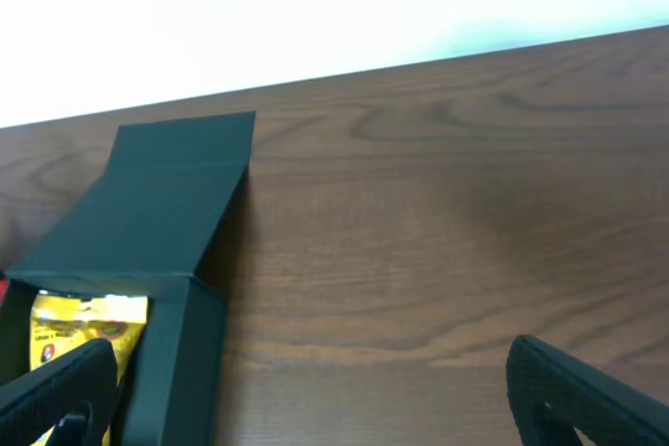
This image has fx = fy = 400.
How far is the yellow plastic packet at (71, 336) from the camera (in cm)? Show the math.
True size ~ 10.6 cm
Endpoints: (30, 335), (136, 340)
Apparent size = sqrt((136 - 30)**2 + (340 - 335)**2) = 106 px
Distance from the camera = focal length * true size / apparent size = 400 * 10.6 / 106 = 40.0 cm
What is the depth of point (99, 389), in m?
0.088
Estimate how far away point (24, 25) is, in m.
0.483
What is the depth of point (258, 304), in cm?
40.4
